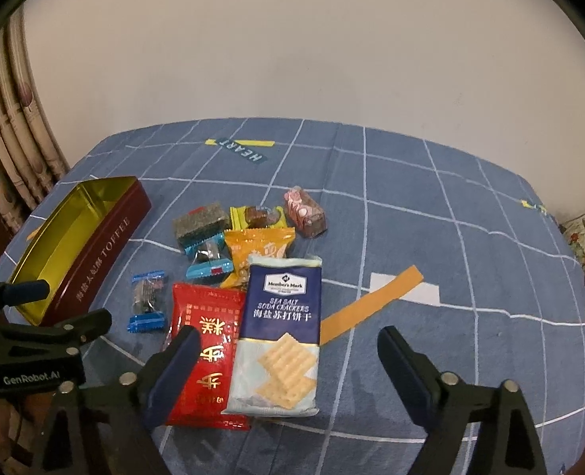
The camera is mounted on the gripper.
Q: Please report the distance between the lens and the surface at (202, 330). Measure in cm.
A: 16 cm
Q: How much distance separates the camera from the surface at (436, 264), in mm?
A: 224 mm
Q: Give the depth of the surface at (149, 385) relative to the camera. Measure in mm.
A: 58 mm
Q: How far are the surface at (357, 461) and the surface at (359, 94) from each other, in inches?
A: 21 in
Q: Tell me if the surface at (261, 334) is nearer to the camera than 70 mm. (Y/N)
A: N
